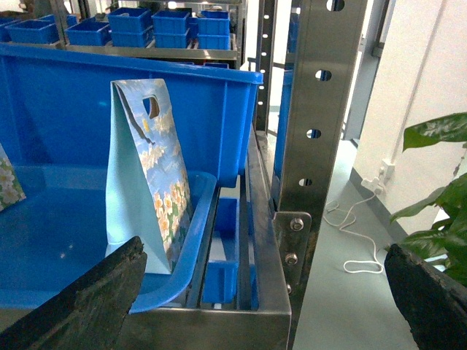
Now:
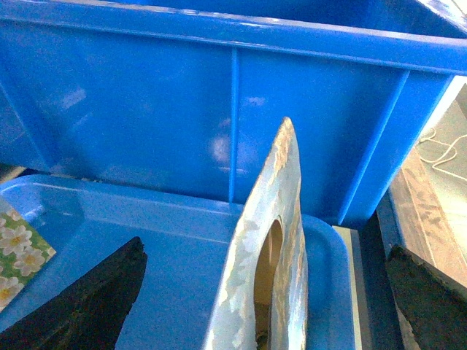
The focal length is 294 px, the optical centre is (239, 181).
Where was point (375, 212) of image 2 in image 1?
[241, 178]
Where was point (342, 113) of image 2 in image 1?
[204, 104]
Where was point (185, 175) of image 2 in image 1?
hidden
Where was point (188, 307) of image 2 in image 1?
hidden
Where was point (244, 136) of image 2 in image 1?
hidden
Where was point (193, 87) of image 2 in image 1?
hidden
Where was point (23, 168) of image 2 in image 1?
out of view
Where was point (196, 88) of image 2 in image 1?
hidden
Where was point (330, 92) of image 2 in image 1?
[196, 93]
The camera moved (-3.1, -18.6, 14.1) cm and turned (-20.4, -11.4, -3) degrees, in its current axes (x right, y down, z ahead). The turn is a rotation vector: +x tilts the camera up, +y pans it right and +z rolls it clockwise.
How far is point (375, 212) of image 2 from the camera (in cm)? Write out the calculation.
Same point in image 1: (241, 178)
Lens distortion: small
Without the rotation = (241, 178) rotated by (20.4, 11.4, 3) degrees = (306, 68)
Disparity in y = 68 − 212 = -144 px
Pixels from centre = 68 − 181 = -113 px
Depth = (focal length × move down − pixels from centre × move ahead) ÷ disparity = (294 × (-18.6) − (-113) × 14.1) ÷ (-144) = (-5468.4 − (-1593.3)) ÷ (-144) = -3875.1 ÷ (-144) = 26.9 cm
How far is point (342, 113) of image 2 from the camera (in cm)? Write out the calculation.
Same point in image 1: (204, 104)
Lens distortion: small
Without the rotation = (204, 104) rotated by (20.4, 11.4, 3) degrees = (270, -26)
Disparity in y = -26 − 113 = -139 px
Pixels from centre = -26 − 181 = -207 px
Depth = (focal length × move down − pixels from centre × move ahead) ÷ disparity = (294 × (-18.6) − (-207) × 14.1) ÷ (-139) = (-5468.4 − (-2918.7)) ÷ (-139) = -2549.7 ÷ (-139) = 18.3 cm
